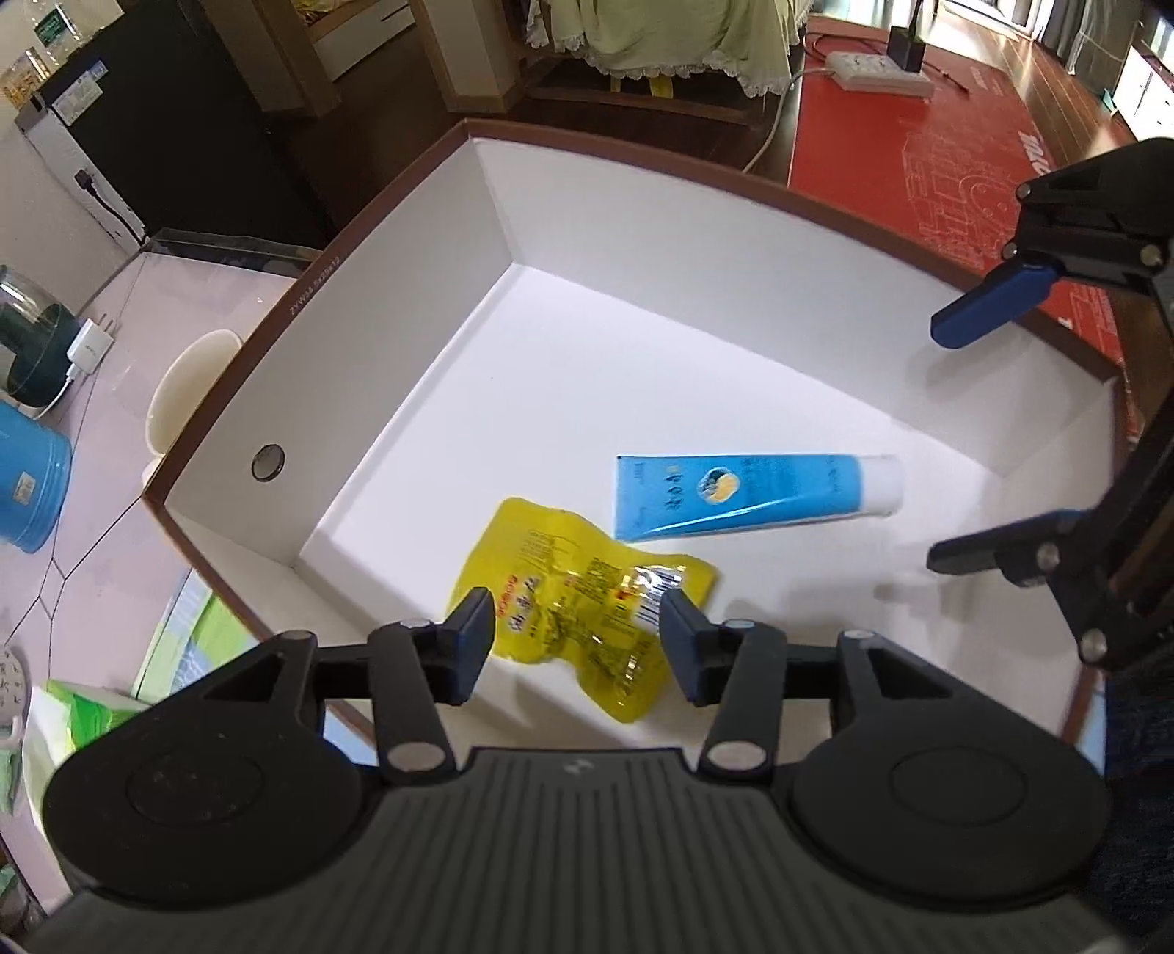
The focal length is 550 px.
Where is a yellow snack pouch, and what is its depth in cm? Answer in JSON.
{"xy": [580, 587], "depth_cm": 24.1}
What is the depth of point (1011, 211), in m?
0.421
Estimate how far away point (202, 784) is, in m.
0.044
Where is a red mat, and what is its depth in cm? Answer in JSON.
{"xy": [940, 162], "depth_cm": 46.6}
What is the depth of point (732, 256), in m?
0.238
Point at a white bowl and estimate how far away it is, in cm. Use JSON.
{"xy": [183, 388], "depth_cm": 26.1}
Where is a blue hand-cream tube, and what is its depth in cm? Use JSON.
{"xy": [749, 492], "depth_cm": 24.7}
